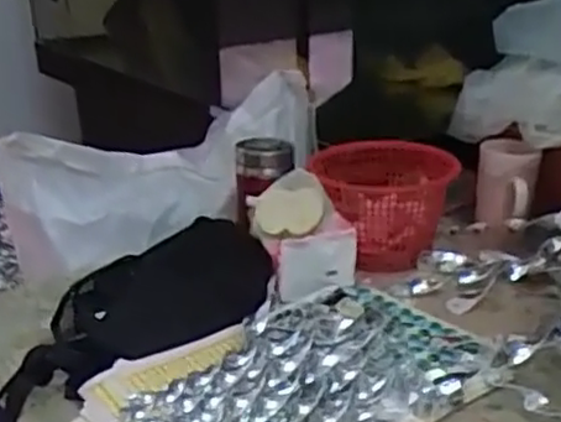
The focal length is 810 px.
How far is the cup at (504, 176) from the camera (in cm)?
106.9
